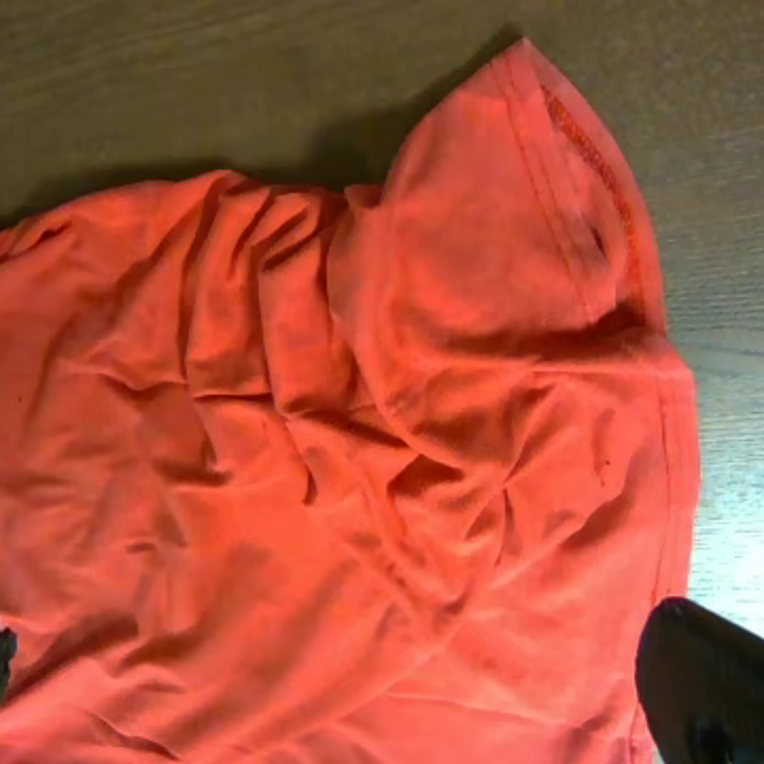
Compared with the jaws, the shirt at (283, 467) is off to the left.
Counting only the direction the gripper points, the shirt at (283, 467) is ahead of the jaw tips by 204 millimeters.
